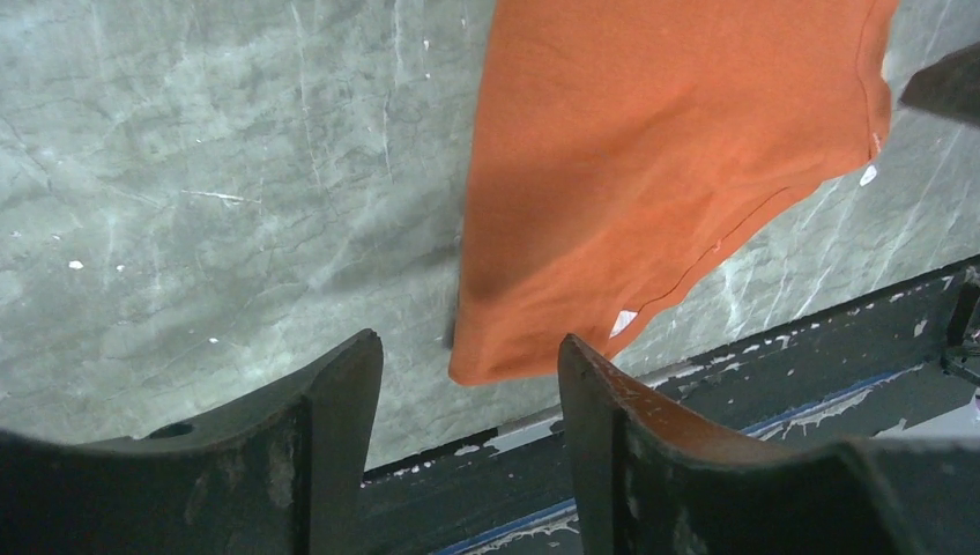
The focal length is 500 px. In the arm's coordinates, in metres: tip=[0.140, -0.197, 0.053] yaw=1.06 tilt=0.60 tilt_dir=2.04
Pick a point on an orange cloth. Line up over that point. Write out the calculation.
Orange cloth: pixel (675, 112)
Going straight down, the gripper lands at: (430, 282)
Error right in the image ~ 0.093 m
Error up in the image ~ 0.060 m
Image right, in the arm's axes = (cos(yaw), sin(yaw)) = (cos(1.06), sin(1.06)) = (0.489, 0.872)
Image up, in the arm's axes = (-sin(yaw), cos(yaw)) = (-0.872, 0.489)
Move = error right * image right + error up * image up = 0.093 * (0.489, 0.872) + 0.060 * (-0.872, 0.489) = (-0.007, 0.110) m
New position = tip + move = (0.140, -0.197) + (-0.007, 0.110) = (0.133, -0.087) m
Distance to move = sqrt((-0.007)**2 + 0.110**2) = 0.110 m
Lined up already (within 0.02 m)? 0.110 >= 0.02, so no
